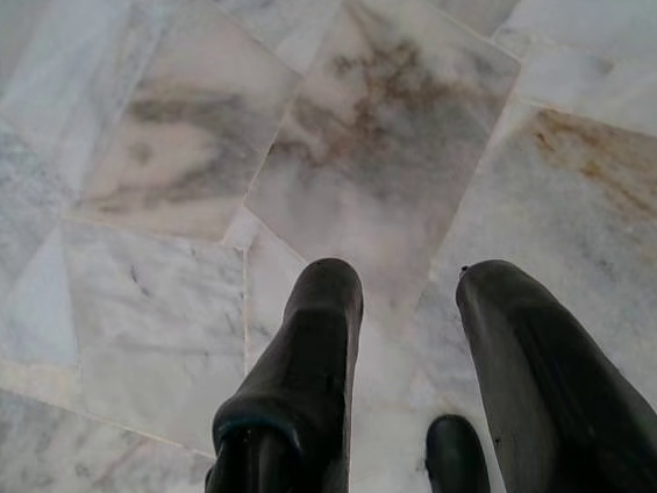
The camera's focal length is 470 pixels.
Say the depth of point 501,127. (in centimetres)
67.5 centimetres

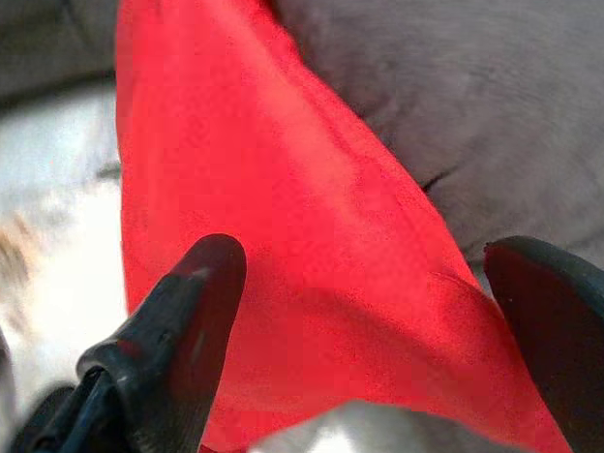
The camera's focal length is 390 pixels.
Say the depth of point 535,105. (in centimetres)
13.0 centimetres

